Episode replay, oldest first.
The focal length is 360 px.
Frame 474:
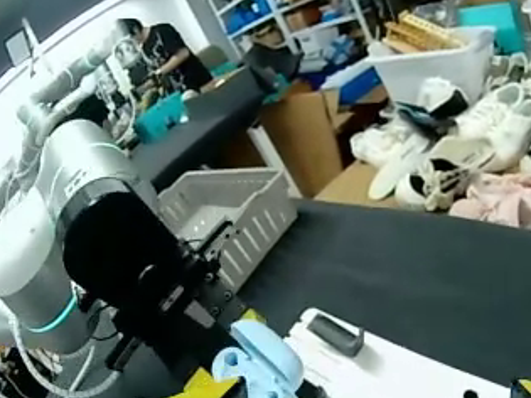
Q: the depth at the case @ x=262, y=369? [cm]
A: 16.8 cm
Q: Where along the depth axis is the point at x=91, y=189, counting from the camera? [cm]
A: 20.8 cm
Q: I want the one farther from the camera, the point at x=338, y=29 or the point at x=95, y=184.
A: The point at x=338, y=29
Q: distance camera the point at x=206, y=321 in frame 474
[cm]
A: 22.1 cm
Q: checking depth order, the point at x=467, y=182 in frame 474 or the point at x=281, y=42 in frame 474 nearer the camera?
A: The point at x=467, y=182 in frame 474
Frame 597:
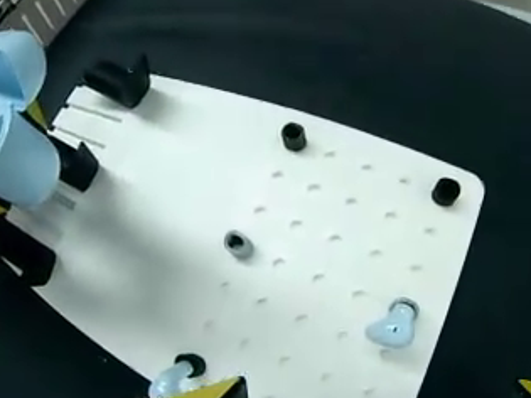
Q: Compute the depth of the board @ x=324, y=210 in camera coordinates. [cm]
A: 16.8 cm
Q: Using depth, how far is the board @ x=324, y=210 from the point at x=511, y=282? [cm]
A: 10.1 cm
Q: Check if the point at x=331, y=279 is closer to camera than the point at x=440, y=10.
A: Yes
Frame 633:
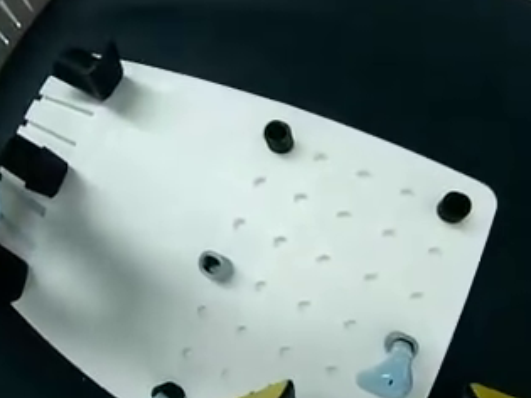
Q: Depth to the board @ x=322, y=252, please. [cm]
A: 14.1 cm
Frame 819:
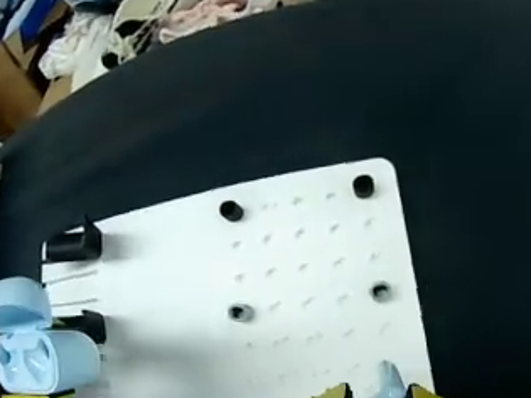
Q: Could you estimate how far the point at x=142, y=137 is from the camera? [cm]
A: 28.4 cm
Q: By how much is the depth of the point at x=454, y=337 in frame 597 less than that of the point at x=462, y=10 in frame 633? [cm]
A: 4.2 cm
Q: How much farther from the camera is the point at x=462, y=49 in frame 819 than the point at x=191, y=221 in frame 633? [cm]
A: 6.7 cm
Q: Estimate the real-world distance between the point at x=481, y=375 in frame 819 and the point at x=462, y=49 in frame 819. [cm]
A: 23.3 cm
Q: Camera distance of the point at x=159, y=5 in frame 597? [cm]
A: 28.8 cm
